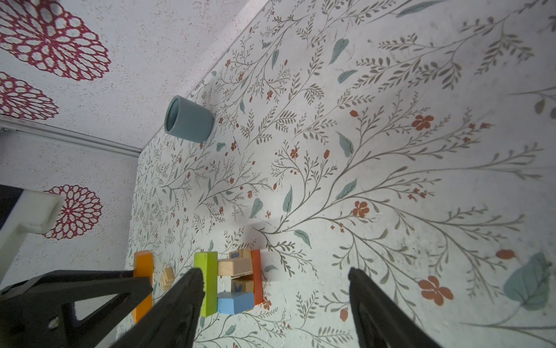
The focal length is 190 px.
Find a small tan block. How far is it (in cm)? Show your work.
Location: (232, 267)
Opposite edges: (218, 269), (252, 266)
Size in pixels = sqrt((252 - 218)**2 + (269 - 266)**2) = 34 px
True size ~ 3.9 cm
Distance from the camera = focal length * true size / size in pixels = 190 * 3.9 / 34 = 21.8 cm
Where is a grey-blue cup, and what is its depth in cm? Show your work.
Location: (188, 121)
Opposite edges: (166, 111), (211, 129)
Size in pixels = sqrt((211 - 166)**2 + (129 - 111)**2) = 48 px
True size ~ 10.3 cm
Distance from the camera = focal length * true size / size in pixels = 190 * 10.3 / 48 = 40.8 cm
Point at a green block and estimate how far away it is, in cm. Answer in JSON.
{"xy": [205, 261], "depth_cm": 22.1}
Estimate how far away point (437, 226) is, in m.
0.153
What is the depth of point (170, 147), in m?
0.576
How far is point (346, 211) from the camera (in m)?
0.201
